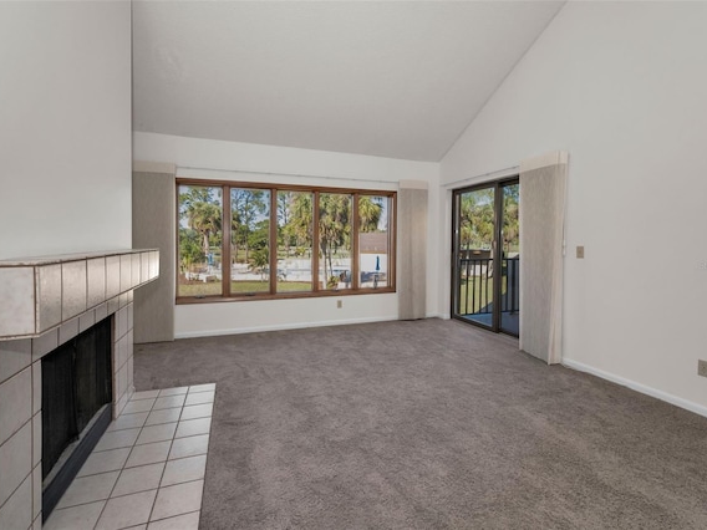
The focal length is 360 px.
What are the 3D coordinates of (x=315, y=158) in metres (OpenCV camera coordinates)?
(-0.51, -1.42, 4.79)

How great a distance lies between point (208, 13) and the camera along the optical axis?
3.01 m

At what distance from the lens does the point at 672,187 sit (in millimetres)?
2642

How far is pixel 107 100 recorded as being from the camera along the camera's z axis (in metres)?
2.00

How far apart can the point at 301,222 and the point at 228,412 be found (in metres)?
2.97

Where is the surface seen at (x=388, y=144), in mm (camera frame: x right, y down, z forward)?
(476, -1633, 4905)

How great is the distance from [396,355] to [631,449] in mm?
1990

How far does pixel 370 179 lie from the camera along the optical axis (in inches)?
200

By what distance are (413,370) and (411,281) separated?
7.05 feet

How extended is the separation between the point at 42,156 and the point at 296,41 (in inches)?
109

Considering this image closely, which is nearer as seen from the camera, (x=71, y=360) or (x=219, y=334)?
(x=71, y=360)

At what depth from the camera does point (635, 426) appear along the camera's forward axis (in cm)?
230

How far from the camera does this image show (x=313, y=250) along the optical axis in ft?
16.3

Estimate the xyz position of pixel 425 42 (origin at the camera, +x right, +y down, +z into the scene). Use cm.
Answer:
(70, -219, 356)

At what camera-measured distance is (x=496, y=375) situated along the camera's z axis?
3146 mm

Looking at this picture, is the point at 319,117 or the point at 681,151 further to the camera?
the point at 319,117

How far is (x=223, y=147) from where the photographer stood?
4.35 m

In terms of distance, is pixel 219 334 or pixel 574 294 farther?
pixel 219 334

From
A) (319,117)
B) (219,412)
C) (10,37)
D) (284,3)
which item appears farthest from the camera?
(319,117)

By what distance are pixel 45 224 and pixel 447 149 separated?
489 cm

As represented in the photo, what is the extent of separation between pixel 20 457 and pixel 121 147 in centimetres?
183

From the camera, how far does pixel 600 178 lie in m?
3.14

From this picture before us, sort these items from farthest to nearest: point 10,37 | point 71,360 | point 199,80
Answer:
point 199,80 → point 71,360 → point 10,37
